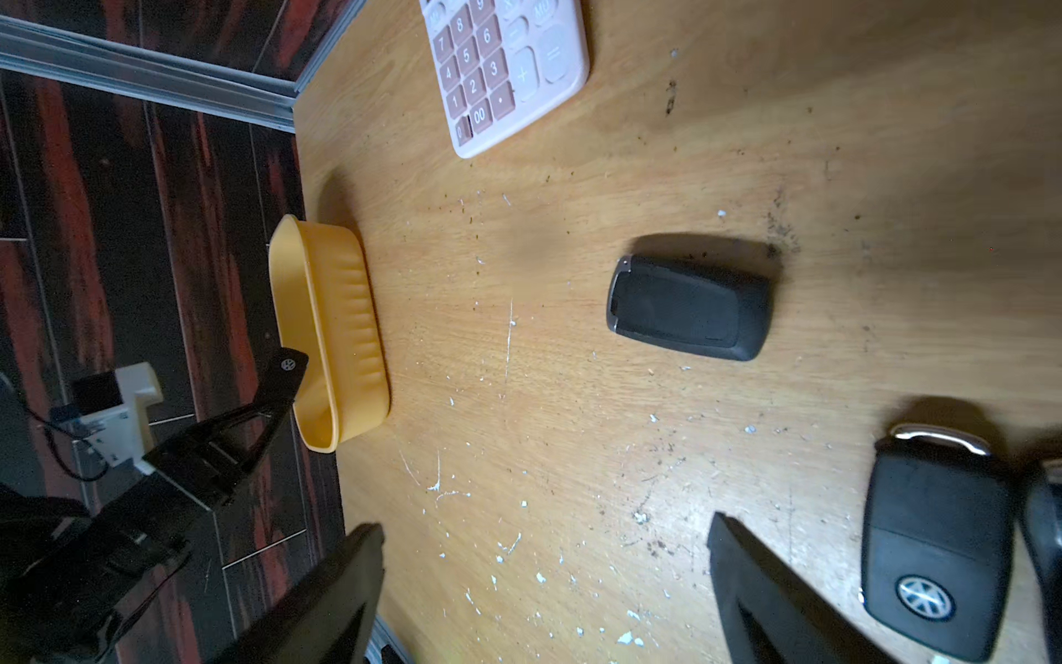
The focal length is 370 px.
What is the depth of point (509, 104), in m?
0.224
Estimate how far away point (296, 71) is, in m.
0.529
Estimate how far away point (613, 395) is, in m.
0.215
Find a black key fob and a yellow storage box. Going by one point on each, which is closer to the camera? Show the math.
Black key fob: pixel (687, 307), depth ~ 16.1 cm
Yellow storage box: pixel (322, 296), depth ~ 37.6 cm
Depths: 16.1 < 37.6
Closer: black key fob
